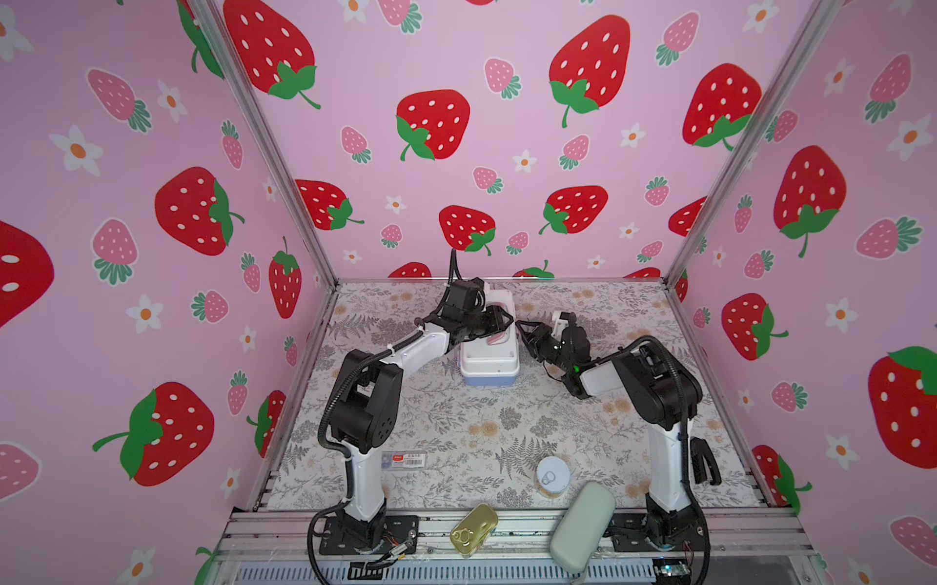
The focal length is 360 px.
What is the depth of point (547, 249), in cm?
117.9
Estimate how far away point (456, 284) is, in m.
0.760
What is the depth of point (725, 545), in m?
0.742
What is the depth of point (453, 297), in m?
0.764
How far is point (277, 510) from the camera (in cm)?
79.6
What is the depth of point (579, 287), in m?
1.232
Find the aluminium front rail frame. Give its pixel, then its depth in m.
(260, 546), 0.751 m
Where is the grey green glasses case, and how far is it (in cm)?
(580, 532), 73.0 cm
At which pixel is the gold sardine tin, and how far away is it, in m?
(473, 530), 0.722 m
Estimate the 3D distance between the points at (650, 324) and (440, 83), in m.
0.900
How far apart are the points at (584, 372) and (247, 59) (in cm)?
100.2
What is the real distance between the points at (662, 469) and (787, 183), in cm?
70.2
